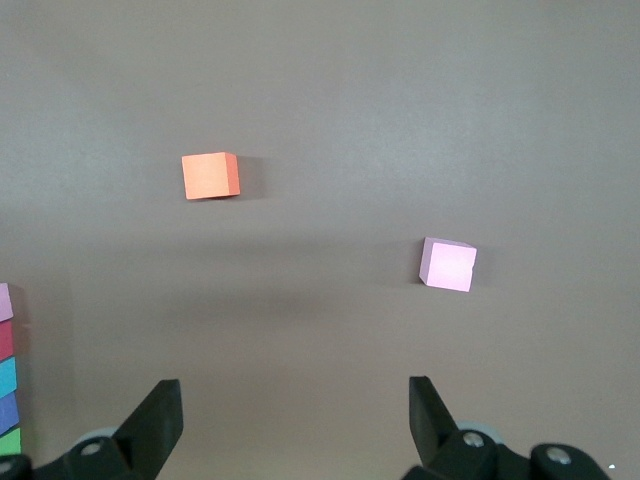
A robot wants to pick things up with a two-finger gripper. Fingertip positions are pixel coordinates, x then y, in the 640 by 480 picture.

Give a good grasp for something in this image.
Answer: [[441, 233], [451, 292]]

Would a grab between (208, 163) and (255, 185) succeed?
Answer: No

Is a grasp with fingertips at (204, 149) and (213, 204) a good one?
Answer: Yes

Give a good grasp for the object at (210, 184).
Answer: [[214, 150], [214, 203]]

